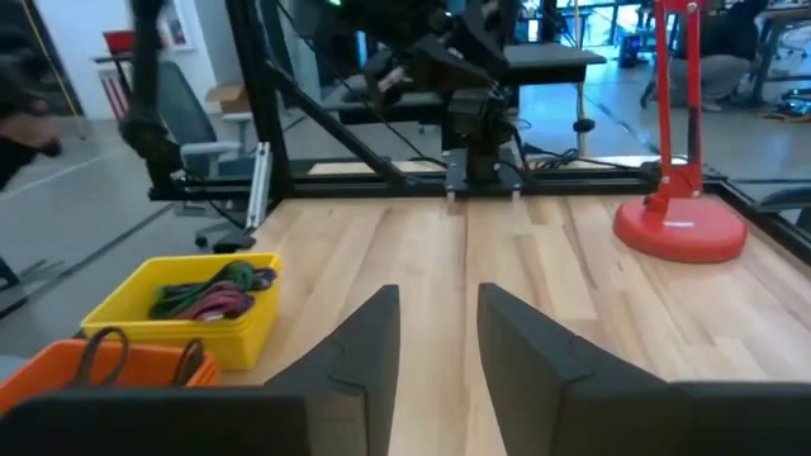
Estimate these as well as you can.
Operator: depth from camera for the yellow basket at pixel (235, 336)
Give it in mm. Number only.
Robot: 356
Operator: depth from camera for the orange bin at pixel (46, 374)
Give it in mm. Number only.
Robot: 330
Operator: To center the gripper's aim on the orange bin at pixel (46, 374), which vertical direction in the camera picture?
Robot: down
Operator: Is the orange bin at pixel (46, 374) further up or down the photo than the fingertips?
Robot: down
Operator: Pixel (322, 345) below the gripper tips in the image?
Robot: yes
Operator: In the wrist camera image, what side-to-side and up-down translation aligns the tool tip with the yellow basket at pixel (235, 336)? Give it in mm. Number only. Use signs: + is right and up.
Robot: [-157, -156]
